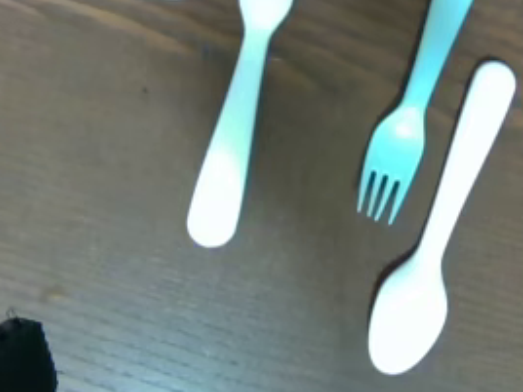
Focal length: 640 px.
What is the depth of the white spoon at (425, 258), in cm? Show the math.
True size ≈ 15.7 cm
Edges: (391, 373), (484, 63)
Size in the image = √((484 − 391)² + (373 − 63)²) = 324 px
Distance from the camera = focal length × true size / size in the image = 640 × 15.7 / 324 = 31.0 cm
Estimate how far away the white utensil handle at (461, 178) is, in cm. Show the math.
True size ≈ 10.7 cm
Edges: (433, 264), (500, 62)
Size in the image = √((500 − 433)² + (264 − 62)²) = 213 px
Distance from the camera = focal length × true size / size in the image = 640 × 10.7 / 213 = 32.2 cm
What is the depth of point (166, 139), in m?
0.30
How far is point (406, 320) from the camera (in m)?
0.29
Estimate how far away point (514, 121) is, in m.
0.32
